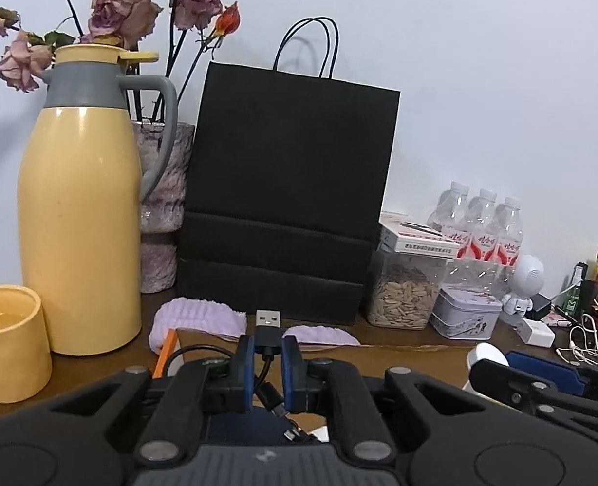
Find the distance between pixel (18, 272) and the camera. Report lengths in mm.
552 millimeters

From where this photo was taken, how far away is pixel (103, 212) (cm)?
29.4 centimeters

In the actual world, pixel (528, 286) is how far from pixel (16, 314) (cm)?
76.4 centimeters

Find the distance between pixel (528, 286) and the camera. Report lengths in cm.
57.4 centimeters

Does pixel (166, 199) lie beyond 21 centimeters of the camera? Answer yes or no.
Yes

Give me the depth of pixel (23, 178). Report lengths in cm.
26.0 centimeters

